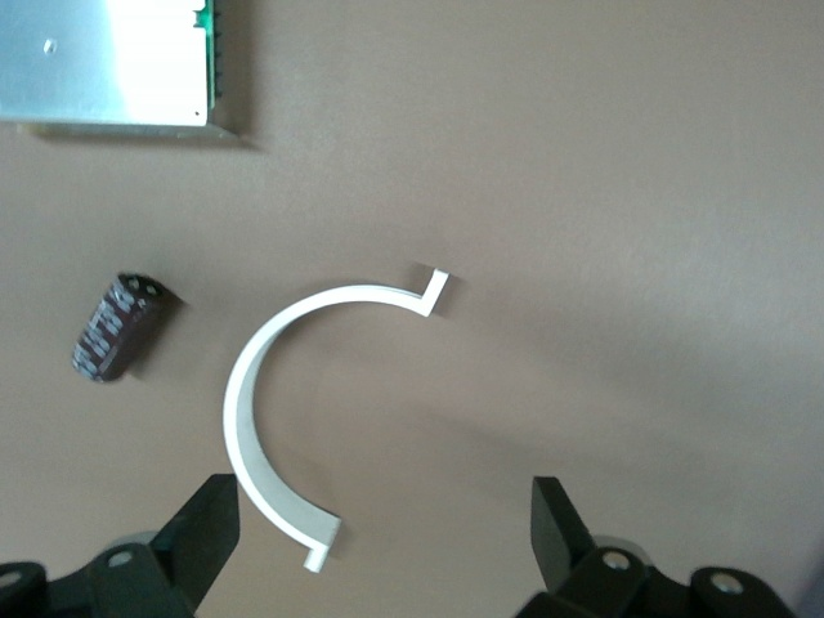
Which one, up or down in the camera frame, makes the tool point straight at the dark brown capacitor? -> up
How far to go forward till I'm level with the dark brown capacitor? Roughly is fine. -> 119 mm
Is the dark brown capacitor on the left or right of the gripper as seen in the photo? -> left
